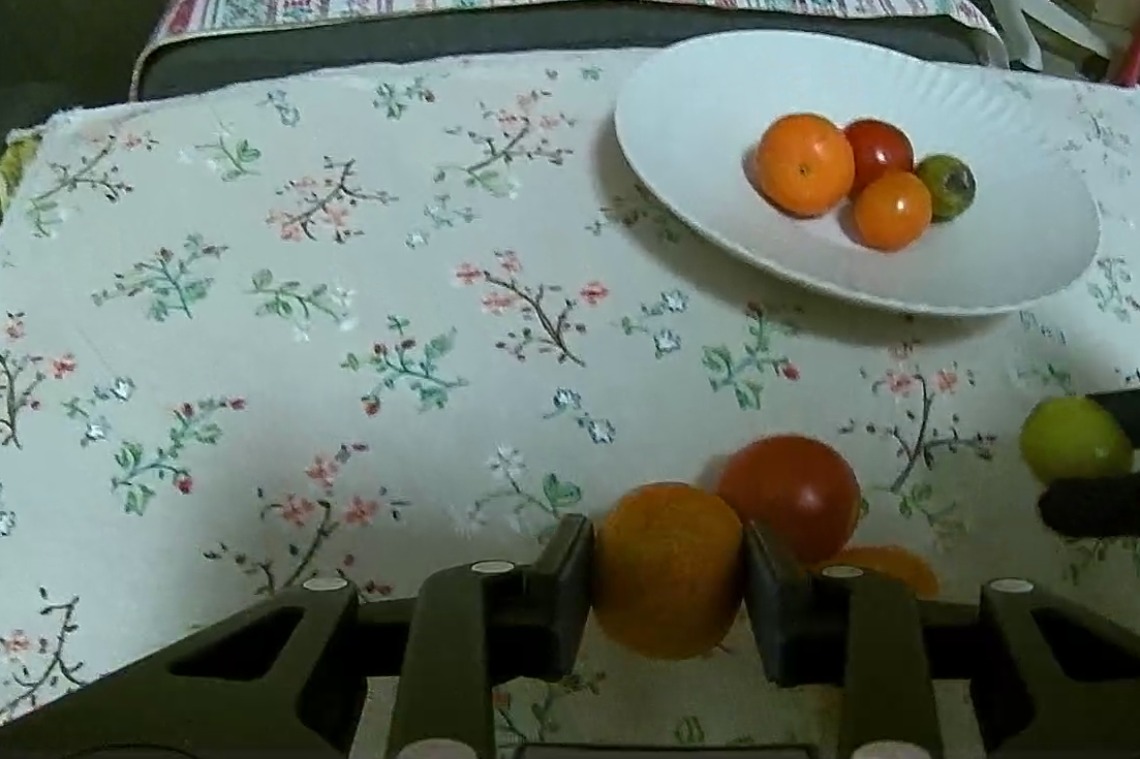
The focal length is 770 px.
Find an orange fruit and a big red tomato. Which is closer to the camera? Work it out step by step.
Orange fruit: at (668, 572), depth ≈ 13.9 cm
Big red tomato: at (789, 483), depth ≈ 19.7 cm
Compare the depths: 13.9 < 19.7
Closer to the camera: orange fruit
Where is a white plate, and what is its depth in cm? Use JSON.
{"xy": [697, 106], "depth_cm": 33.1}
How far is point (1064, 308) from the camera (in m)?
0.31
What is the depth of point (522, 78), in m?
0.36
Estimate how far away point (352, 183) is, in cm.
30.5
